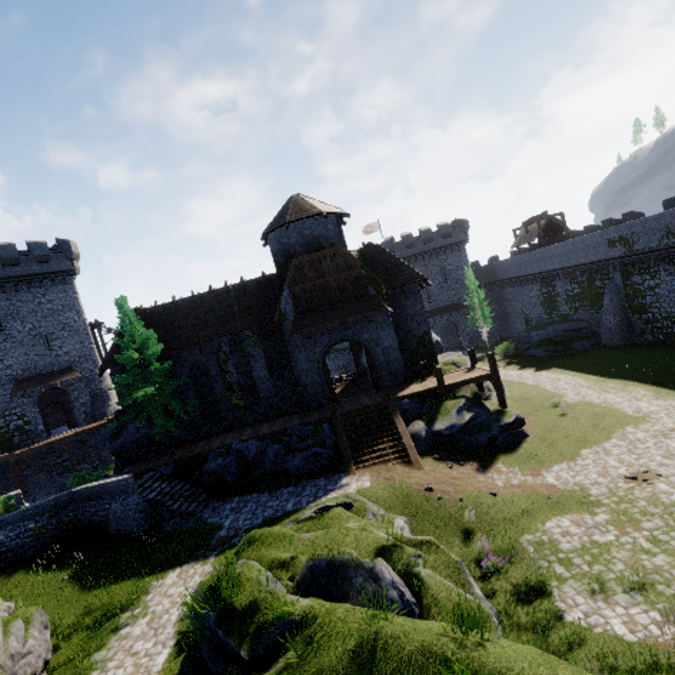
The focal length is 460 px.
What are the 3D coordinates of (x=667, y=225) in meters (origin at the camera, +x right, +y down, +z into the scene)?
(23.72, -8.03, 34.62)

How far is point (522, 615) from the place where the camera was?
12.7 metres

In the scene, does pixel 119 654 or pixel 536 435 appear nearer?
pixel 119 654

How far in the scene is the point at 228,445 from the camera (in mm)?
24136

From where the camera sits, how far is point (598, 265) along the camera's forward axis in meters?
43.4

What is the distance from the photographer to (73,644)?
13.1 metres

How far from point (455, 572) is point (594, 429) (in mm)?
15011

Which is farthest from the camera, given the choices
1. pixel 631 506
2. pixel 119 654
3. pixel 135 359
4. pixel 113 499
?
pixel 135 359

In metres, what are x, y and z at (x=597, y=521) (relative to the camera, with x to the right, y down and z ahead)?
(8.98, 6.42, 16.16)

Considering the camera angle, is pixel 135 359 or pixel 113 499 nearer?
pixel 113 499

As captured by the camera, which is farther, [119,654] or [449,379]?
[449,379]

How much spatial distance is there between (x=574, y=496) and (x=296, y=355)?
15656mm

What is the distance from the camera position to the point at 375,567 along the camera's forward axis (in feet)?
37.5

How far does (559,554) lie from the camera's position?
14.9m

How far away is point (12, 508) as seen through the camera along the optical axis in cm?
2081

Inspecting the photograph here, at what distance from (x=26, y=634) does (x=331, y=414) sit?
16.2m

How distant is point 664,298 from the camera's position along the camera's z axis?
122 ft

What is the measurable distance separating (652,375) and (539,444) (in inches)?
490

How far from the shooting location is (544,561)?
14.8 metres

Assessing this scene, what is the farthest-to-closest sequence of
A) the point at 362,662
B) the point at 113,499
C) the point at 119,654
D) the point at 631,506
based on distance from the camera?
the point at 113,499
the point at 631,506
the point at 119,654
the point at 362,662

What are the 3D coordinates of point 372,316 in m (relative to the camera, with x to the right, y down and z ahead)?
(2.01, -1.18, 27.43)

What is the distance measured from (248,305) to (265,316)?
62.2 inches

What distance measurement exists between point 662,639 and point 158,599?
45.0ft
